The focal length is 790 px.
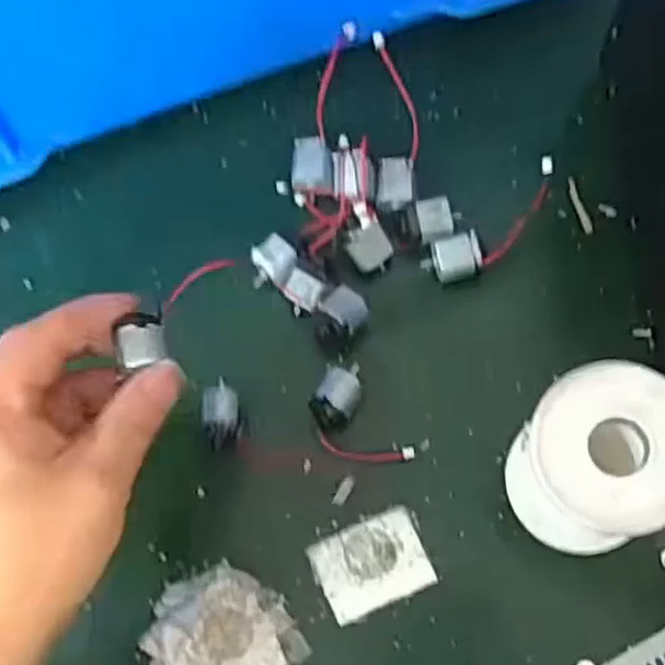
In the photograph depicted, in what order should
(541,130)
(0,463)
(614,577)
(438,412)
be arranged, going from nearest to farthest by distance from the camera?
1. (0,463)
2. (614,577)
3. (438,412)
4. (541,130)

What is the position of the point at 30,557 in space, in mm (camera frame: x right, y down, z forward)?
(-91, 68, 240)

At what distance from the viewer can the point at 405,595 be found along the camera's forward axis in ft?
1.059

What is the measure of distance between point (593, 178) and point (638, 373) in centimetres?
13.2

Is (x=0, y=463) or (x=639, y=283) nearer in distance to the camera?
(x=0, y=463)

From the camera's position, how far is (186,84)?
1.292 ft

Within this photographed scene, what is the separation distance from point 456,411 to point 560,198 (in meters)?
0.119

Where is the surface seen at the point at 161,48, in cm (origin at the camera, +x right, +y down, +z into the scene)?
(-7.3, -12.2, 37.4)

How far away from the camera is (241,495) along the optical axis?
344 mm

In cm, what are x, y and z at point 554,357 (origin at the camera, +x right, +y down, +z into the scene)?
(10.3, 1.2, 36.1)

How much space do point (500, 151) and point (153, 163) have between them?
0.549 feet

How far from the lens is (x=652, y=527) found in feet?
0.882

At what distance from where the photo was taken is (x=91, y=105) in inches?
15.08

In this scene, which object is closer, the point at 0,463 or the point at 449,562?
the point at 0,463

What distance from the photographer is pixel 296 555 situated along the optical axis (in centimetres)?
33.3

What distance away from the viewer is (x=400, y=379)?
36.1 centimetres

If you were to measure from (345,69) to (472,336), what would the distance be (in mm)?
139

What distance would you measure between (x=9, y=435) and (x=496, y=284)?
0.739 feet

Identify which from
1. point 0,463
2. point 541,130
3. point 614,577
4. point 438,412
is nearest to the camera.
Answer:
point 0,463

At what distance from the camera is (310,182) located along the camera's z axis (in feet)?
1.259

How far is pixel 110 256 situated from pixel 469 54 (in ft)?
0.661

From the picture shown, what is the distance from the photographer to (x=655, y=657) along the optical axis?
306 millimetres

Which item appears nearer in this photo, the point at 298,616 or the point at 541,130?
the point at 298,616
